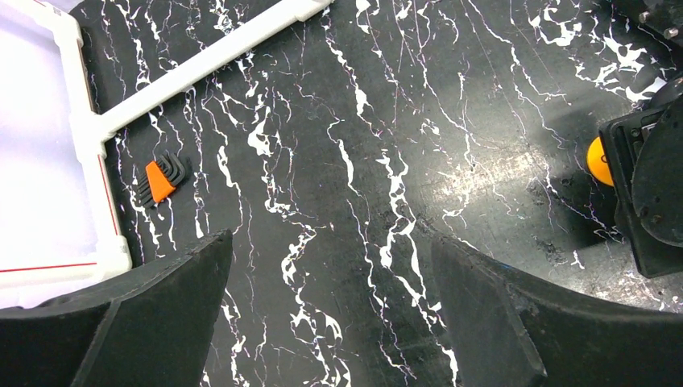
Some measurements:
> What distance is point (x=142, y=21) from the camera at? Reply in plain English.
The distance from the camera to point (x=142, y=21) is 19.2 in.
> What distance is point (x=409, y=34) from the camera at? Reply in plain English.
The distance from the camera to point (x=409, y=34) is 14.0 in.
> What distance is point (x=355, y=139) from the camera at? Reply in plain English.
The distance from the camera to point (x=355, y=139) is 14.3 in.
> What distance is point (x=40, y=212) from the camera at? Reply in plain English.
The distance from the camera to point (x=40, y=212) is 17.0 in.
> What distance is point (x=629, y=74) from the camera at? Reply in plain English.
The distance from the camera to point (x=629, y=74) is 11.3 in.
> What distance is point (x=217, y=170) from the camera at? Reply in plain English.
The distance from the camera to point (x=217, y=170) is 16.4 in.
